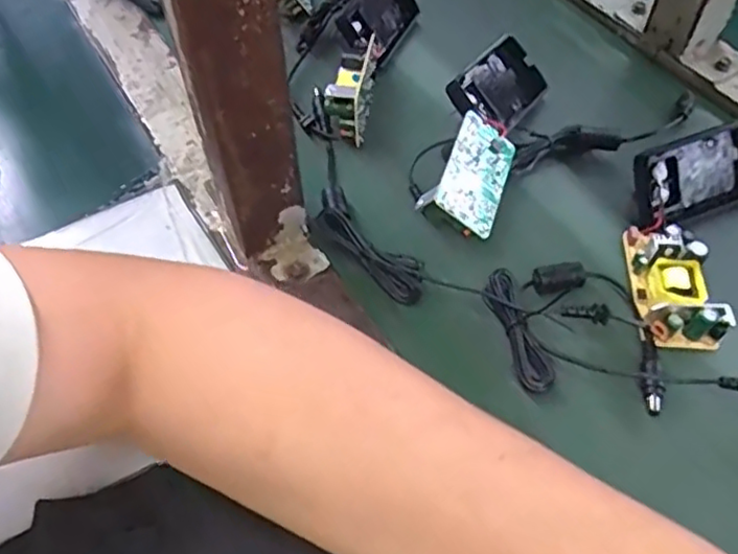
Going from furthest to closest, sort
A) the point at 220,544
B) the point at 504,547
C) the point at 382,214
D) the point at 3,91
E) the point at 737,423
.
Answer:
the point at 3,91 → the point at 382,214 → the point at 737,423 → the point at 220,544 → the point at 504,547

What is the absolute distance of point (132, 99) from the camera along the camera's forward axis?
1.566 ft

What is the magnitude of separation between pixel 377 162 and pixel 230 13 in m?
0.184

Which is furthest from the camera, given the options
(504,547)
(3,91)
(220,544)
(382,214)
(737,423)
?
(3,91)

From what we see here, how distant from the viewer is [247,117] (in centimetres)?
31.2

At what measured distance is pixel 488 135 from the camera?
41.5cm

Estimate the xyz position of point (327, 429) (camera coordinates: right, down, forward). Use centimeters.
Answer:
(-1.4, 5.1, 22.8)

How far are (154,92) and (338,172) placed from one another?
0.516 ft

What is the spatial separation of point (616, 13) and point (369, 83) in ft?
0.704

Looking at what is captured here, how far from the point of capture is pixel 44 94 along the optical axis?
0.566 m

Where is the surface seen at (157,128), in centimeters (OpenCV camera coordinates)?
(-14.3, -10.0, 45.8)

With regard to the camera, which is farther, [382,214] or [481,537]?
[382,214]

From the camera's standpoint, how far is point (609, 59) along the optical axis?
51.3 centimetres

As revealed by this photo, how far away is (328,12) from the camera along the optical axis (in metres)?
0.512

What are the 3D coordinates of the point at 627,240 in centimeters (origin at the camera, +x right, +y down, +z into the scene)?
(15.0, -2.1, 39.4)

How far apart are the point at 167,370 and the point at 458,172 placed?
0.213 m

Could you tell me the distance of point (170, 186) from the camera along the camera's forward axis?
1.366 ft

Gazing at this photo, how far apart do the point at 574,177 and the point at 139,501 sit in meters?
0.315

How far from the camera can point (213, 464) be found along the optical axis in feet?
0.863

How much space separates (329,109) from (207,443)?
248 millimetres

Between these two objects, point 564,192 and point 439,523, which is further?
point 564,192

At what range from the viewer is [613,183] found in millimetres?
441

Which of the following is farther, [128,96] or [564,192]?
[128,96]
